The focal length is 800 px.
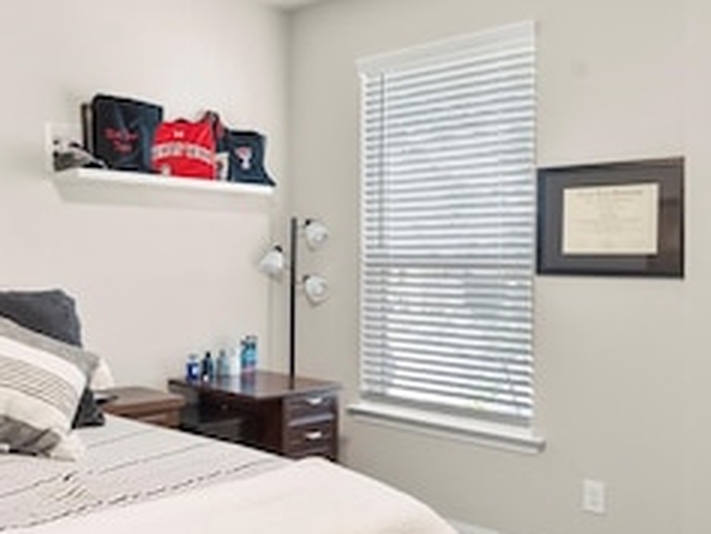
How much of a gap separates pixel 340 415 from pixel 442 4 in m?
2.04

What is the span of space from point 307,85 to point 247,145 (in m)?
0.63

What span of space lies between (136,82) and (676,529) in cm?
286

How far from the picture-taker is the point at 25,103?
315 cm

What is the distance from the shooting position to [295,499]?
1658 mm

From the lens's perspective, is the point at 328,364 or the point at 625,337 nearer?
the point at 625,337

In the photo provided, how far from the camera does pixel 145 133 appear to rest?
11.4ft

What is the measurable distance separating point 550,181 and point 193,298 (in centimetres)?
167

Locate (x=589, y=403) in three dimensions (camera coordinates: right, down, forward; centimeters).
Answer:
(88, 56, 358)

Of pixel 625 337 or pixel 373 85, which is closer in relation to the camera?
pixel 625 337

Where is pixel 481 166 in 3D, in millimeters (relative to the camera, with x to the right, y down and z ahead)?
(507, -449, 3867)

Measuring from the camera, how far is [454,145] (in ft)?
12.9

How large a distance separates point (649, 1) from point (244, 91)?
1.84m

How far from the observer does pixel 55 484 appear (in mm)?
1816

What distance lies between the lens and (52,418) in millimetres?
2150

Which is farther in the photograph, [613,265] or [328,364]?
[328,364]

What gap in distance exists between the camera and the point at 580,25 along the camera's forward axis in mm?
3593

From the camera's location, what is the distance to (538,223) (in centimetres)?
369

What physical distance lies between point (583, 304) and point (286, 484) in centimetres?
213

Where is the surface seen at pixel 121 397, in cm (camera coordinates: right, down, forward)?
(-100, 55, 325)

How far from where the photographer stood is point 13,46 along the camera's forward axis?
3.11m
